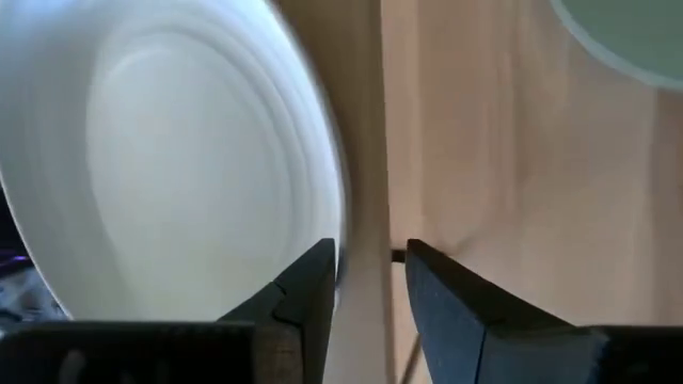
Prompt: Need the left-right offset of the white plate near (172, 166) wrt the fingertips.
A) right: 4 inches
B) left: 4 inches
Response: B

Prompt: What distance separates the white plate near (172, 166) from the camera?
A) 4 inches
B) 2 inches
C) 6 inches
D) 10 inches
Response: C

